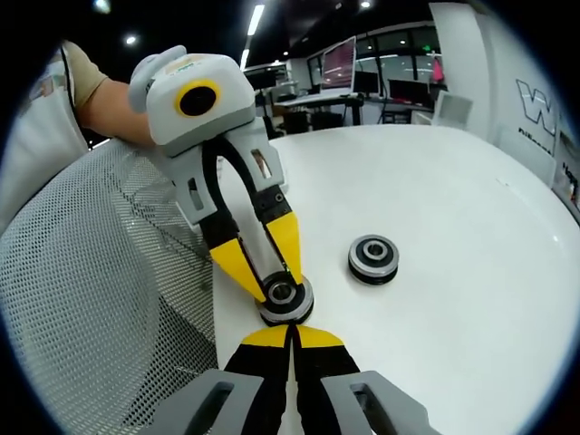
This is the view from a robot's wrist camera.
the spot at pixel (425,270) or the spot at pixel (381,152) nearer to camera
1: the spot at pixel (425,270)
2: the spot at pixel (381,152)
1: the spot at pixel (425,270)
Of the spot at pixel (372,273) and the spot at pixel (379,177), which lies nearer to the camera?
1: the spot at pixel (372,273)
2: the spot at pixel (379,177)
1: the spot at pixel (372,273)
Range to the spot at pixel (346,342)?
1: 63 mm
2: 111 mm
2: 111 mm
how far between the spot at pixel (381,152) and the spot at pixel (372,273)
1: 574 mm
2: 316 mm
2: 316 mm
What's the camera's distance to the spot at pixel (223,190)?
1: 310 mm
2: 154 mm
1: 310 mm
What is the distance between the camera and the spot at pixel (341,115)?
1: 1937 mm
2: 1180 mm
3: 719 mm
1: 1937 mm
